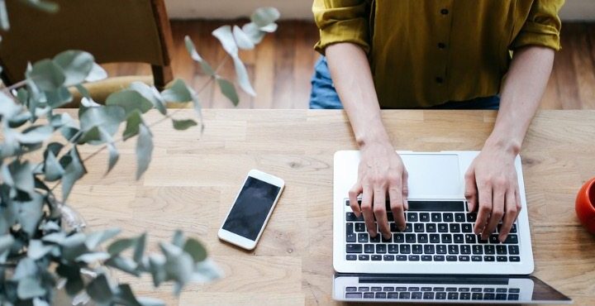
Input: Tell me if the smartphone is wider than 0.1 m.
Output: nope
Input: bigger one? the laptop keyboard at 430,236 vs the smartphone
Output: the laptop keyboard
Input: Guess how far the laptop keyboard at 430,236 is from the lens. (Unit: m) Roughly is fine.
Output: around 1.6 m
